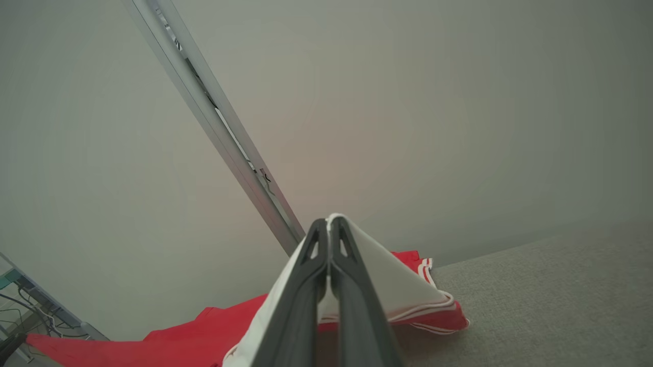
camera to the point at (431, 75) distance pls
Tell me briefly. 389 mm from the camera.
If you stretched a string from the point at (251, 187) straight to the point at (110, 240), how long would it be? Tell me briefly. ~488 mm
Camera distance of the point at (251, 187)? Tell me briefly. 543 mm.
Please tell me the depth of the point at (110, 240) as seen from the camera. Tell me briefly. The depth is 692 mm.
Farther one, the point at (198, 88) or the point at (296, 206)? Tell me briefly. The more distant is the point at (296, 206).
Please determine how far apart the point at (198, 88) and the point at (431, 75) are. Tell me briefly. Close to 408 mm.
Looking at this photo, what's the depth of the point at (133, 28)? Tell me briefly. Looks like 423 mm.
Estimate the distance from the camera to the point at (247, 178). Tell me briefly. Approximately 535 mm.
